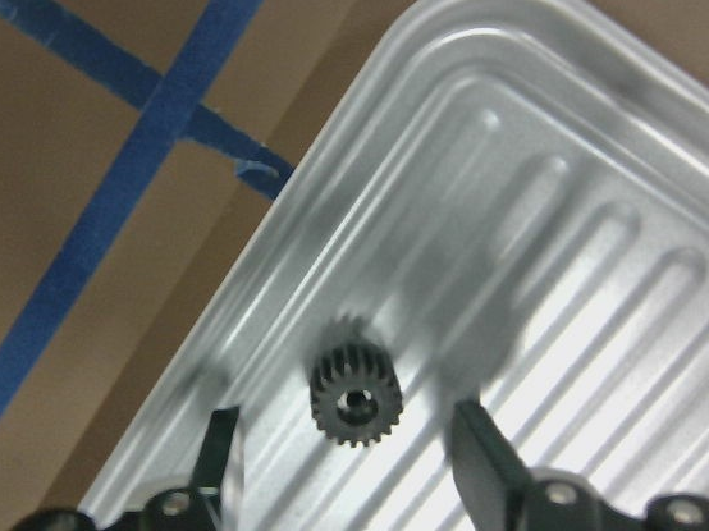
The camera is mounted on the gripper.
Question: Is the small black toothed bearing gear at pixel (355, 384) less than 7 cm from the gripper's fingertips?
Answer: yes

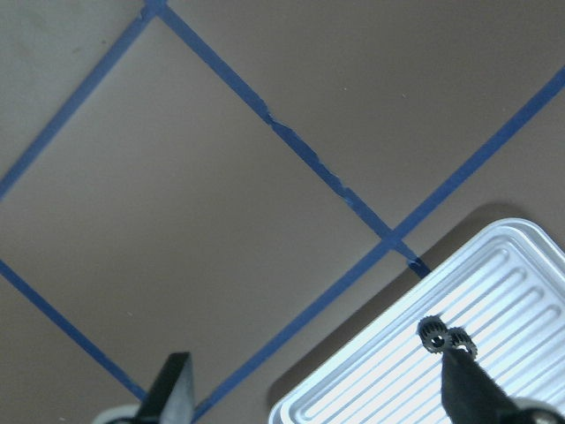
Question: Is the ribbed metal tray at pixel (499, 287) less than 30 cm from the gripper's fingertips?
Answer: yes

